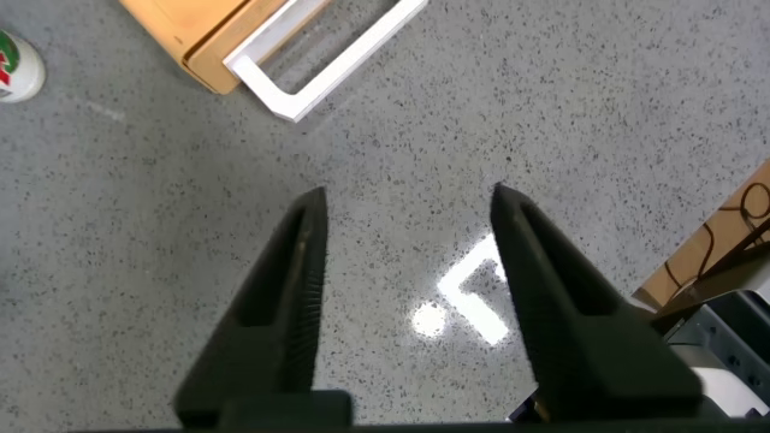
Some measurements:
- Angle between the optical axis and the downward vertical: 4°
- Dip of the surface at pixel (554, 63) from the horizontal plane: 0°
